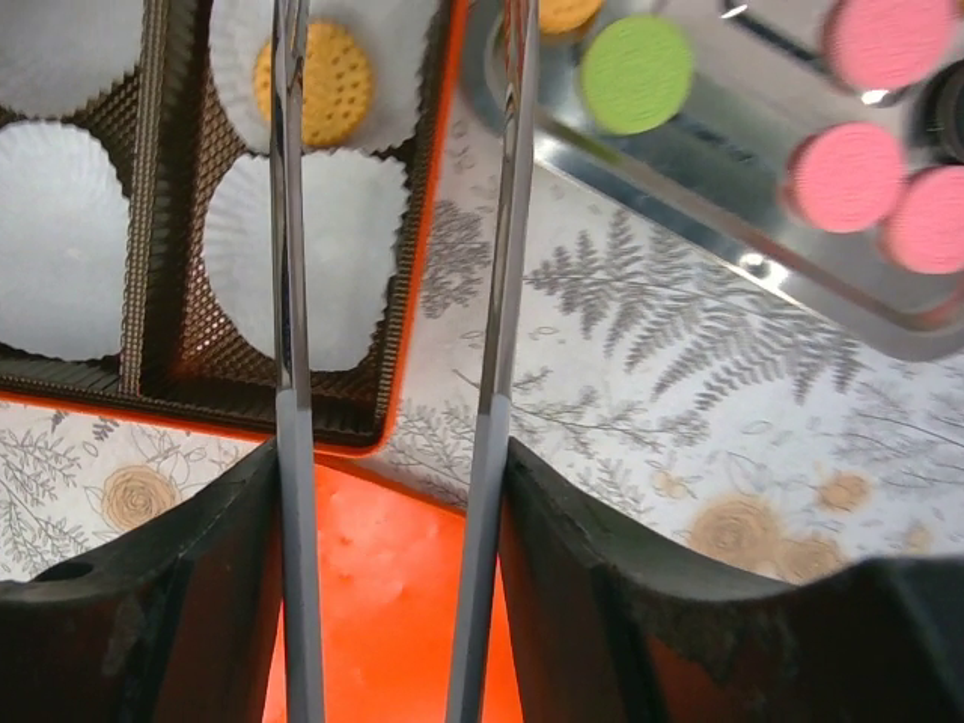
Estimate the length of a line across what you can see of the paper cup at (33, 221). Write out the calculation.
Real size: about 9.7 cm
Edges: (24, 350), (40, 123)
Size in pixels = sqrt((40 - 24)^2 + (350 - 123)^2) = 228 px
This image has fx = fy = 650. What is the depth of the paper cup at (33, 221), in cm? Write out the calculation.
Depth = focal length * real size / size in pixels = 650 * 9.7 / 228 = 27.7 cm
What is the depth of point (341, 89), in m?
0.262
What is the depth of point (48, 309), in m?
0.291
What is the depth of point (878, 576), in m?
0.033
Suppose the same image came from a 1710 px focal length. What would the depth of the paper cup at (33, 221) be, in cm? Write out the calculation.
Depth = focal length * real size / size in pixels = 1710 * 9.7 / 228 = 72.8 cm
